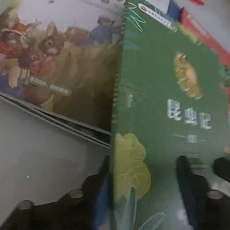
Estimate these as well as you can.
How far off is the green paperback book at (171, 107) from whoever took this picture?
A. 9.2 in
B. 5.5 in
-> B. 5.5 in
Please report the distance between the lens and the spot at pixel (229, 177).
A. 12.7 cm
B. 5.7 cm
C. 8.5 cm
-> A. 12.7 cm
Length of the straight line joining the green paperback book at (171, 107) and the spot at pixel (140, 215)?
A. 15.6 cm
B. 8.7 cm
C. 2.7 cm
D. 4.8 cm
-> B. 8.7 cm
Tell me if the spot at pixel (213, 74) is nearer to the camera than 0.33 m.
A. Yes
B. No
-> A. Yes
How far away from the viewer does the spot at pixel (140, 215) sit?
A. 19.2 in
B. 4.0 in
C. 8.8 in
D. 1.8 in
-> B. 4.0 in
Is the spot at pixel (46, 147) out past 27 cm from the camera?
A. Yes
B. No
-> B. No
